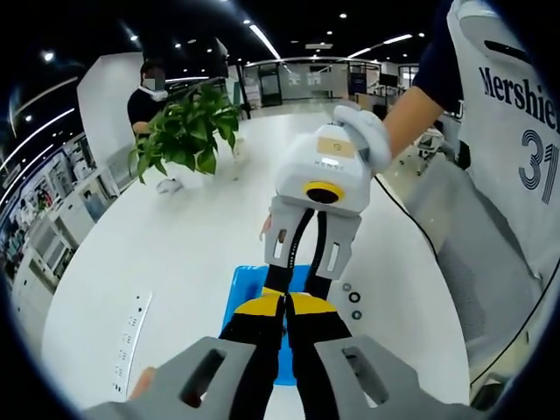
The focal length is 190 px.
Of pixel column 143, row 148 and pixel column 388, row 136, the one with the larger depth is pixel column 143, row 148.
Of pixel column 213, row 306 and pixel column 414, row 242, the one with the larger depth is pixel column 414, row 242.
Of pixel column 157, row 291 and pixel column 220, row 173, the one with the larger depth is pixel column 220, row 173.
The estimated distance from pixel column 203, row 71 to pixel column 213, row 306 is 244.2 inches.
